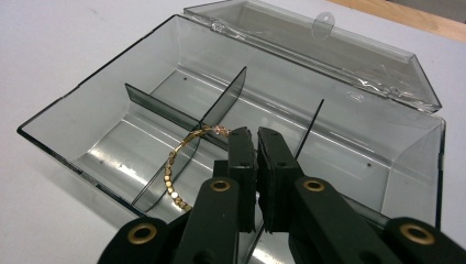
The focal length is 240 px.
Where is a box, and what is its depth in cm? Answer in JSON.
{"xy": [240, 63], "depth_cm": 17.2}
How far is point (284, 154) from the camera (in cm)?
8.2
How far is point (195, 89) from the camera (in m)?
0.188
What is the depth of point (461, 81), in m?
0.215
